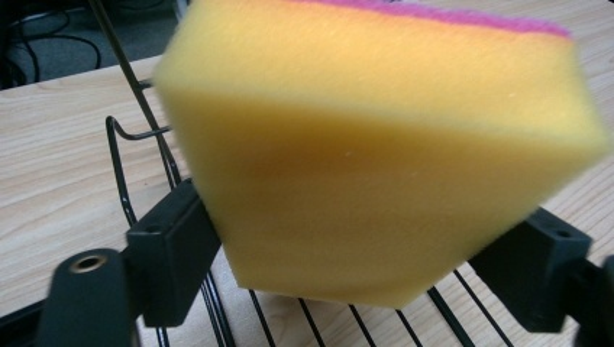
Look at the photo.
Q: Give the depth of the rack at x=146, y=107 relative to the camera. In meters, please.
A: 0.166 m
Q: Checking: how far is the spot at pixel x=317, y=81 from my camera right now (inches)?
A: 1.5 in
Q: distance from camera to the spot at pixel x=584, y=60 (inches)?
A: 12.1 in
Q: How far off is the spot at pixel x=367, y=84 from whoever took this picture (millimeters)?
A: 40 mm
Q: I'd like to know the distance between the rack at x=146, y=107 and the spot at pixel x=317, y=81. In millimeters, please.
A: 155 mm
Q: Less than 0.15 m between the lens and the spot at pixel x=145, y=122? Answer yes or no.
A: no
